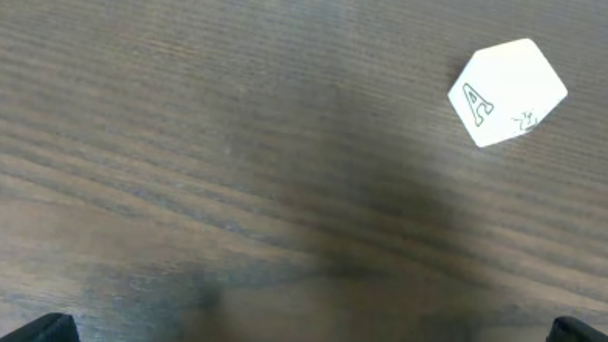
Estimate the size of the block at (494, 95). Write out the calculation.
True span ≈ 4.1 cm
Opposite edges: (459, 117), (548, 64)
Span in the image = √((548 − 459)² + (117 − 64)²) = 104 px
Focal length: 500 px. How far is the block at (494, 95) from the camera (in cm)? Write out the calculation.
Depth = focal length × true span / span in the image = 500 × 4.1 / 104 = 19.7 cm
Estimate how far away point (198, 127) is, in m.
0.204
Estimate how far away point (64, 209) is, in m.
0.181
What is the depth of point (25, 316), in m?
0.163
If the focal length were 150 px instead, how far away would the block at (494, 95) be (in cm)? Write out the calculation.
Depth = focal length × true span / span in the image = 150 × 4.1 / 104 = 5.9 cm
